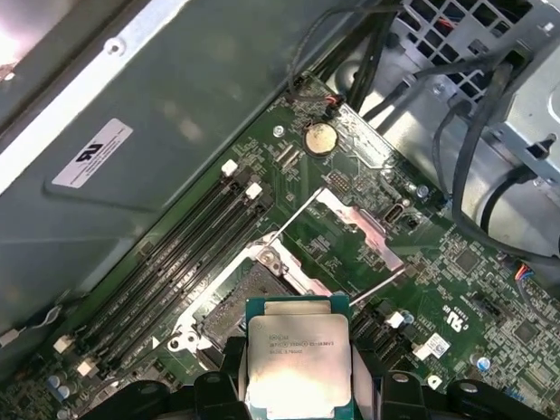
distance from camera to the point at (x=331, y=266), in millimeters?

230 millimeters

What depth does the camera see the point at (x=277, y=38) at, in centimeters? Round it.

17 centimeters

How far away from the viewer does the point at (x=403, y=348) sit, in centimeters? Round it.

22 centimeters

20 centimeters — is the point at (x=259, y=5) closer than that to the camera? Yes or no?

yes

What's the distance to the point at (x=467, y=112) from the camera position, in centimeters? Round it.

25 centimeters

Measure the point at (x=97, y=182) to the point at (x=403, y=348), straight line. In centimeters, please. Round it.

19 centimeters

